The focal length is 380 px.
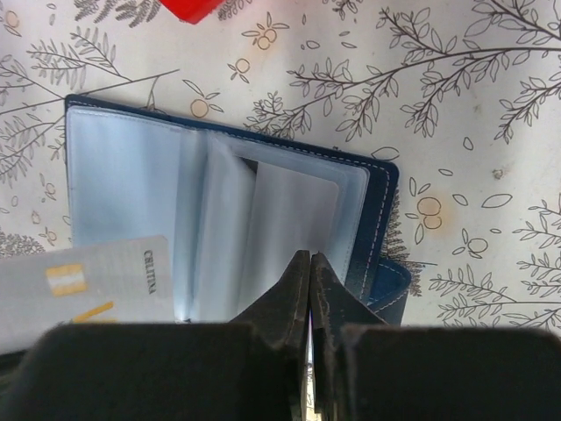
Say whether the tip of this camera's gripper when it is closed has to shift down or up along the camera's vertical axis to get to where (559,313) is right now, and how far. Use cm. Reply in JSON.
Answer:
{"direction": "down", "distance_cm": 2.0}

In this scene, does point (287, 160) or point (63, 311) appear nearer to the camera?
point (63, 311)

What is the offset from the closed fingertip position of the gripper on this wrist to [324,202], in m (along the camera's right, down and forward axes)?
(0.006, -0.023, 0.005)

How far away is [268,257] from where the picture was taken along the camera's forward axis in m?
0.169

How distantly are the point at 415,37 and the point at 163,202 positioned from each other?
12.9 centimetres

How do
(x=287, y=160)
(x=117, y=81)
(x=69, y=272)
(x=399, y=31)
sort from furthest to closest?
(x=117, y=81)
(x=287, y=160)
(x=399, y=31)
(x=69, y=272)

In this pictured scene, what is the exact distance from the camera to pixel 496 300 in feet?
0.476

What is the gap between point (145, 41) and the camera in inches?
6.77

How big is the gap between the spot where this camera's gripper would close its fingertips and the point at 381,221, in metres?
0.033

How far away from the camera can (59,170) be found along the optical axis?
210mm

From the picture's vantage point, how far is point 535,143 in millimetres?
127

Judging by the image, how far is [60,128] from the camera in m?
0.202

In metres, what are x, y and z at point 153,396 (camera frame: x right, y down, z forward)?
(-0.010, 0.015, 0.031)

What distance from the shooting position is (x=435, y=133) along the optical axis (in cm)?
13.8

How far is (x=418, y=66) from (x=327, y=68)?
3.4 centimetres

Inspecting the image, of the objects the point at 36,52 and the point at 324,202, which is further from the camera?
the point at 36,52

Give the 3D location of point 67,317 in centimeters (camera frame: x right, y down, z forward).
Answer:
(-6.3, 3.2, 11.7)

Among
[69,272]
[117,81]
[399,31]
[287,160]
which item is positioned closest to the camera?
[69,272]

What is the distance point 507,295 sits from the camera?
0.143 meters

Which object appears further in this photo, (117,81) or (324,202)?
(117,81)

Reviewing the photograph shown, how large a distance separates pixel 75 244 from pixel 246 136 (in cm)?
11.8

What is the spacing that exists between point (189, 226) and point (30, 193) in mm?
106

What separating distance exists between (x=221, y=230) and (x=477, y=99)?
11.7 centimetres

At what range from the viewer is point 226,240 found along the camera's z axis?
0.174 m

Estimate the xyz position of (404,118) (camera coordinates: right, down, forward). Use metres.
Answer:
(0.047, -0.035, 0.141)

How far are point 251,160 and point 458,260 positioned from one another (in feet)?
0.309

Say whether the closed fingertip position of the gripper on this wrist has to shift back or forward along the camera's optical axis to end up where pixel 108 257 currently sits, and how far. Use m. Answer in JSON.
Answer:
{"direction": "back", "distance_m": 0.036}
